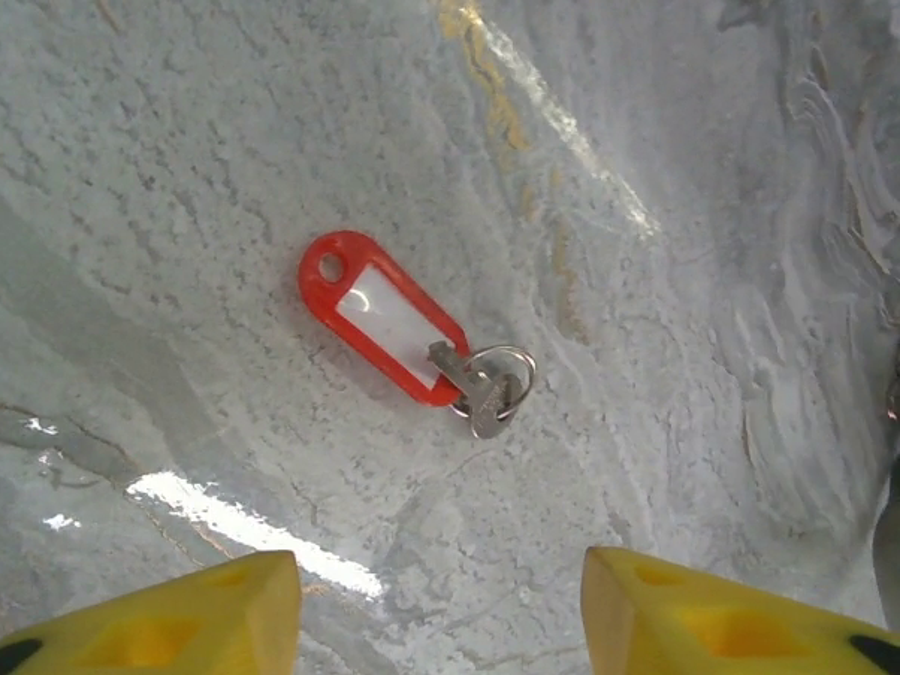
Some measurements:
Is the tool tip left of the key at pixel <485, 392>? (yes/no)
yes
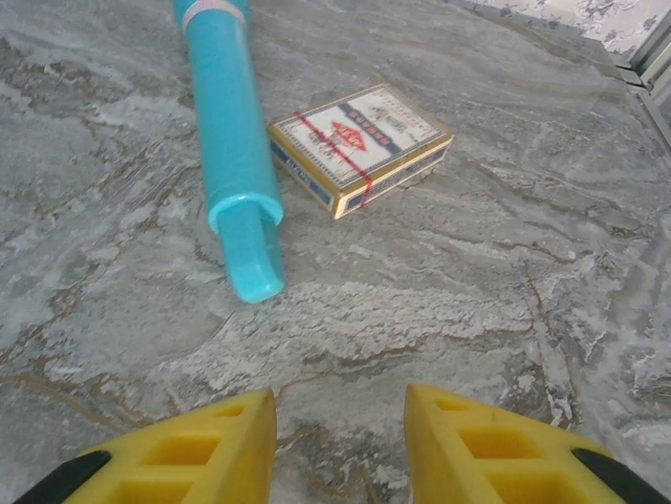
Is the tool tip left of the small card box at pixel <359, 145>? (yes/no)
yes
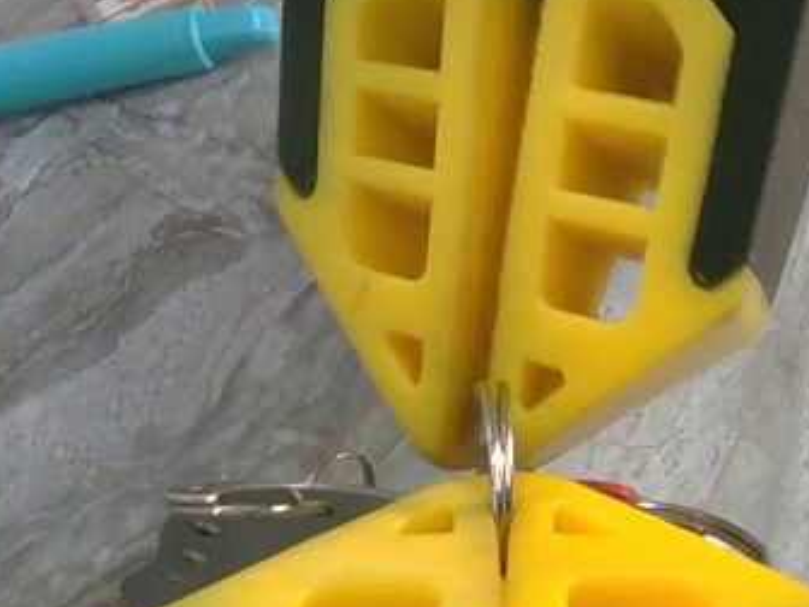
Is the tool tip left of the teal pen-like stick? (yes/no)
no
